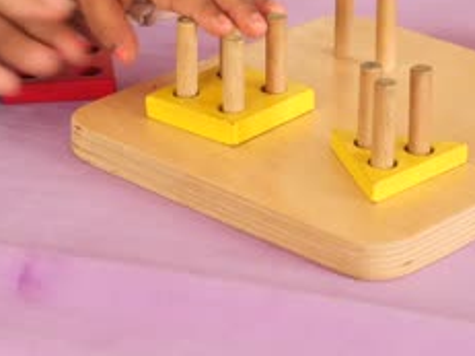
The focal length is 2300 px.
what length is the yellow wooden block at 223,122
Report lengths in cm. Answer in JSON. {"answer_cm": 7}
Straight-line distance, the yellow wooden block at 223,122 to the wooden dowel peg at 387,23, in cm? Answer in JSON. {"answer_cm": 11}
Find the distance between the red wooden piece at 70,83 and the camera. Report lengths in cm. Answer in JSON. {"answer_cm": 110}
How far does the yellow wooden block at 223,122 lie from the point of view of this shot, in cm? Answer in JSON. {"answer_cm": 102}
